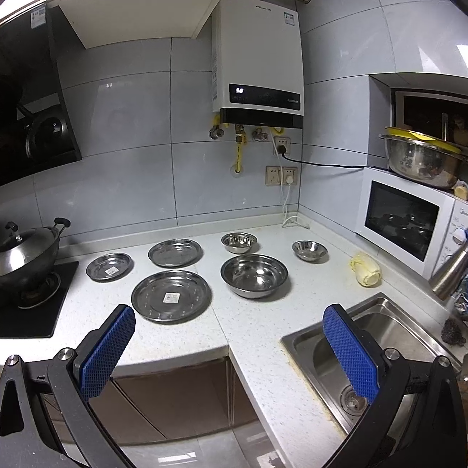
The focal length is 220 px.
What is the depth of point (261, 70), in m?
0.568
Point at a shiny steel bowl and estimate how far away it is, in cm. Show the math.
Location: (253, 277)
Opposite edges: (221, 276), (287, 276)
Apparent size = 287 - 221 = 66 px
True size: about 17.0 cm
Distance from the camera = focal length * true size / apparent size = 220 * 17.0 / 66 = 56.7 cm
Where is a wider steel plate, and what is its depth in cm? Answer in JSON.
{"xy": [175, 295], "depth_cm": 56.0}
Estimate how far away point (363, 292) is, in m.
0.535
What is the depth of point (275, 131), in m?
0.780
